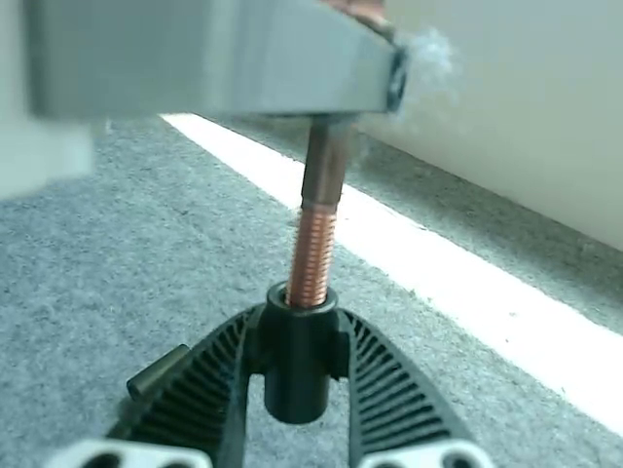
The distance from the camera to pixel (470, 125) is 48 centimetres.
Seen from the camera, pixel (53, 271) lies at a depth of 30 centimetres.
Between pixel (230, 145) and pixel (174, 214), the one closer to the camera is pixel (174, 214).
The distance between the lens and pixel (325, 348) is 11 centimetres.
